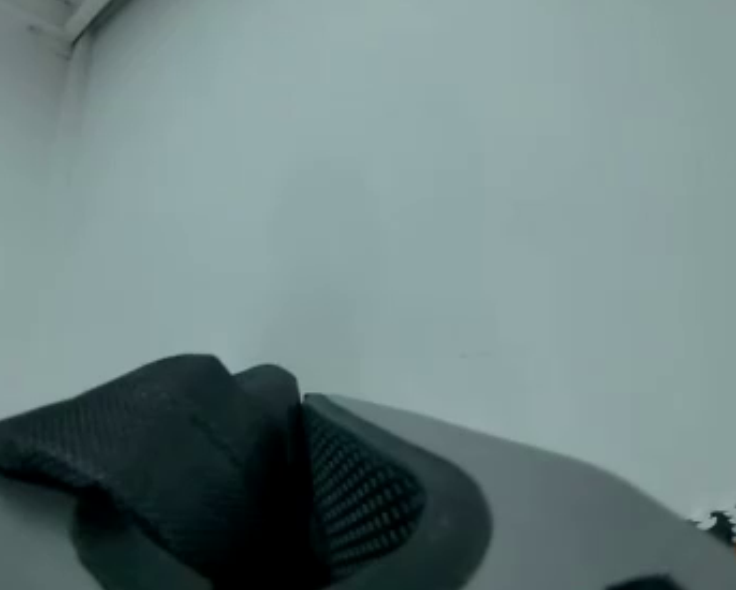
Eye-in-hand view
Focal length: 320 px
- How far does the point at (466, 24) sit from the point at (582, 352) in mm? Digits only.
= 620
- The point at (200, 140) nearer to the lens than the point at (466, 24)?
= nope
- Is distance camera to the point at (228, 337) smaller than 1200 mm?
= yep
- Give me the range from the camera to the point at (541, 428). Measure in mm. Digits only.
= 524
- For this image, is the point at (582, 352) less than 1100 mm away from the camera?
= yep
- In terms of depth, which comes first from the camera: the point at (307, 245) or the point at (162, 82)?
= point at (307, 245)
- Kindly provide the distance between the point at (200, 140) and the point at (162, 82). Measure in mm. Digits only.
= 346
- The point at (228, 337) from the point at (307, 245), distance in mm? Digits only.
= 299
